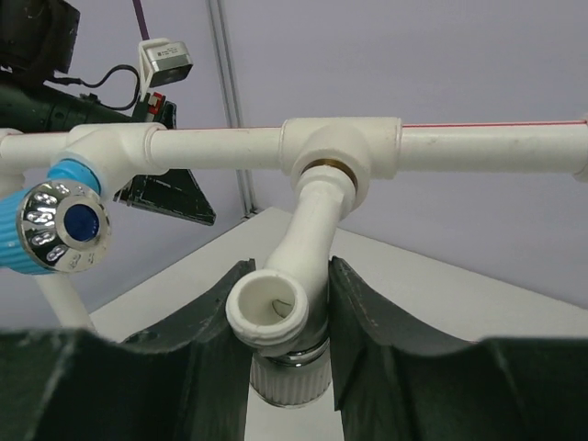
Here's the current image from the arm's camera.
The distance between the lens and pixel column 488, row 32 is 49.6 cm.
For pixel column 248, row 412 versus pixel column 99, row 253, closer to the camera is pixel column 99, row 253.
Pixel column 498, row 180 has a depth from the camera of 57.5 cm.
